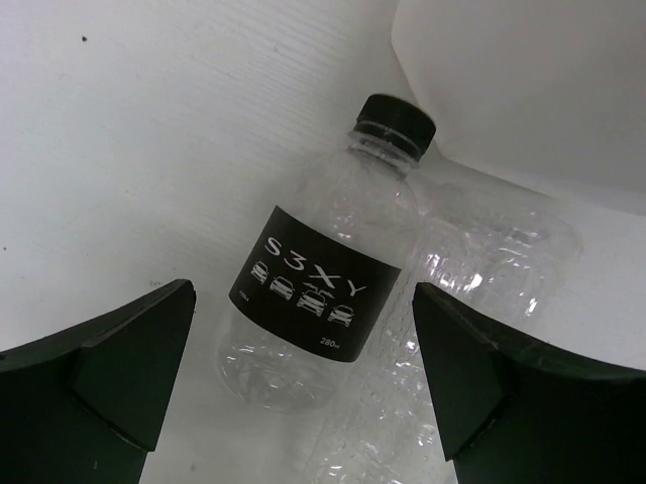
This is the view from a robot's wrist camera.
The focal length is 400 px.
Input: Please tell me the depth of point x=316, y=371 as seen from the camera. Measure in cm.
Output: 16
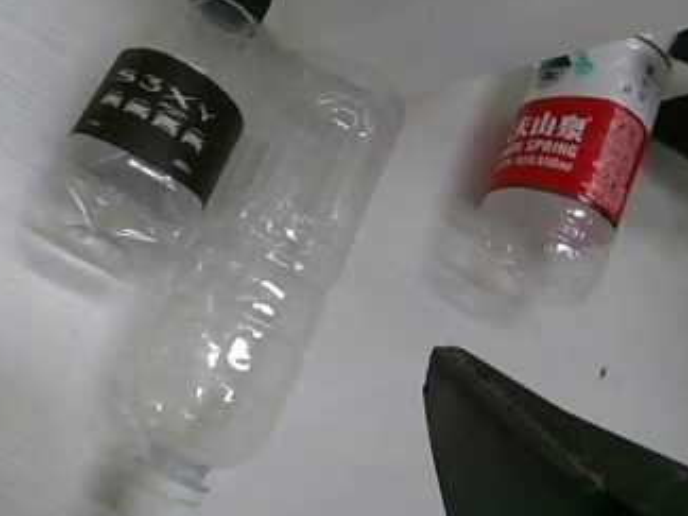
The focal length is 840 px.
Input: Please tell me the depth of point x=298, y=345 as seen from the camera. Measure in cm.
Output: 34
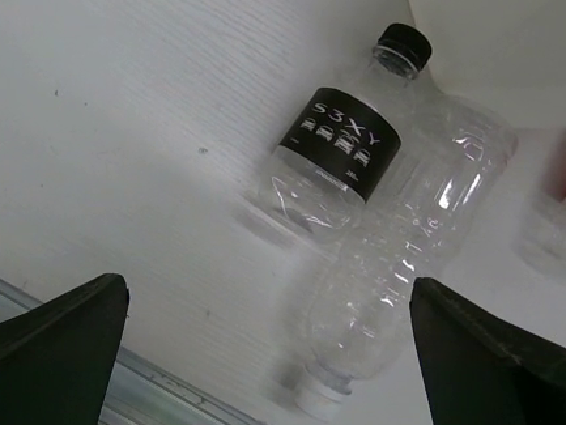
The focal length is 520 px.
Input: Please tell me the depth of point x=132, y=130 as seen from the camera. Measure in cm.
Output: 32
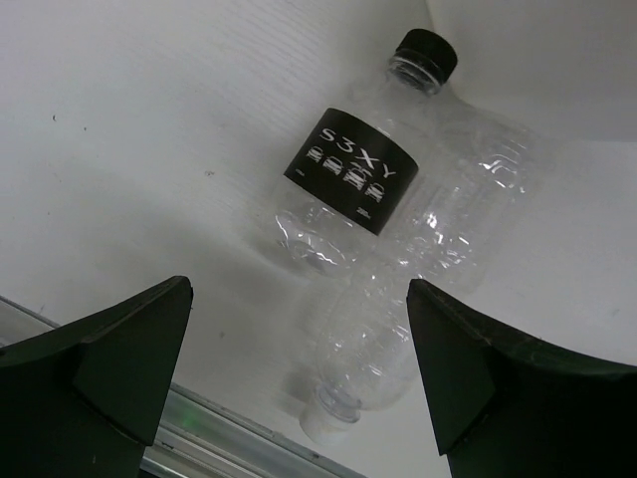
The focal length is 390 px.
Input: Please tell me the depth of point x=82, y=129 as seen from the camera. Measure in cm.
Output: 23
